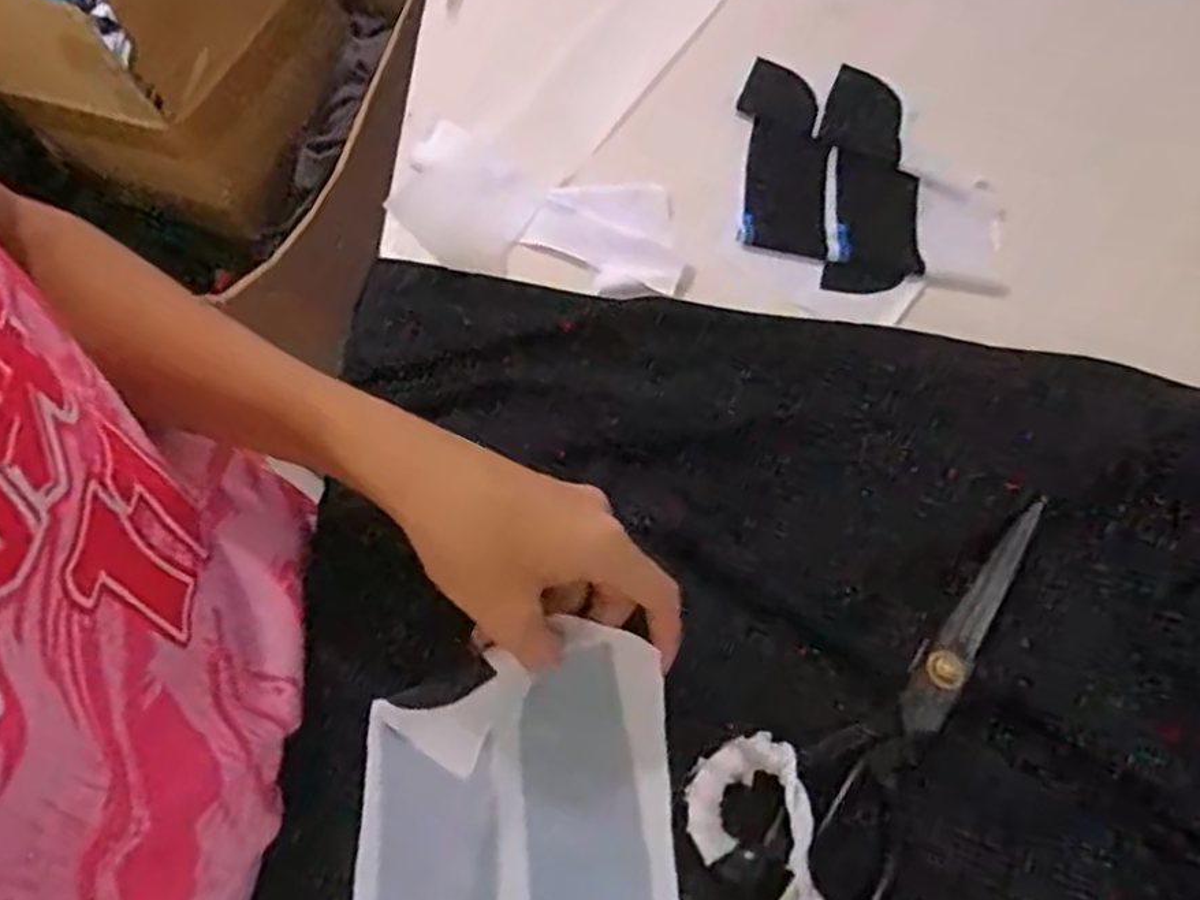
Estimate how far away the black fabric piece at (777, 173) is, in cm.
55.8
